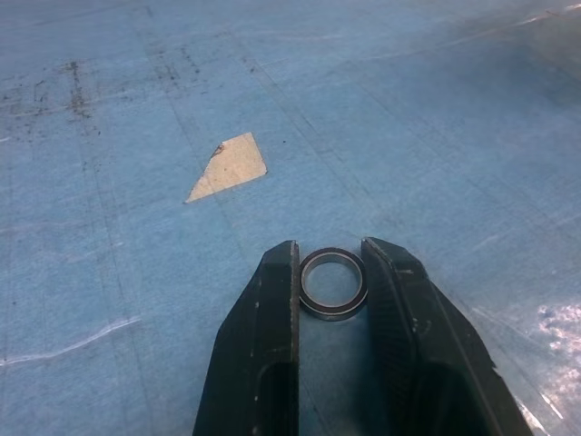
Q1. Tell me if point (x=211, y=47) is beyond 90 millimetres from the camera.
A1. yep

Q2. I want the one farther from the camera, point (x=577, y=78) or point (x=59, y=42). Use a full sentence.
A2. Of point (x=577, y=78) and point (x=59, y=42), the one with the larger depth is point (x=59, y=42).

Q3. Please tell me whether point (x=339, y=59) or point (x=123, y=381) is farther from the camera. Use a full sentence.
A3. In this photo, of point (x=339, y=59) and point (x=123, y=381), the more distant one is point (x=339, y=59).

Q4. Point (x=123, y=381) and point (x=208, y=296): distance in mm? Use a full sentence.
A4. In the real scene, point (x=123, y=381) and point (x=208, y=296) are separated by 29 millimetres, point to point.

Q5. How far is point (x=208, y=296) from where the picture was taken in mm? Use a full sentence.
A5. From the viewpoint of this photo, point (x=208, y=296) is 99 millimetres away.

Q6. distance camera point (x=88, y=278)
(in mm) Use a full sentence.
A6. Point (x=88, y=278) lies at roughly 106 millimetres from the camera.

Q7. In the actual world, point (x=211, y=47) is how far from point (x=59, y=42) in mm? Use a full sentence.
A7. Point (x=59, y=42) lies at a distance from point (x=211, y=47) of about 98 millimetres.

